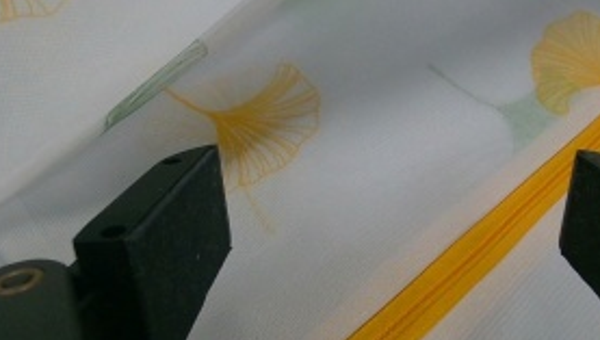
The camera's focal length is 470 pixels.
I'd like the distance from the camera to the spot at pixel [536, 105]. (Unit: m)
0.160

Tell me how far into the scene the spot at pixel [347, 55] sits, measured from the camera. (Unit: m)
0.172

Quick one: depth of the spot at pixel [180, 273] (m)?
0.081

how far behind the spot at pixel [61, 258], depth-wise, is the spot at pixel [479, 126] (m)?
0.021

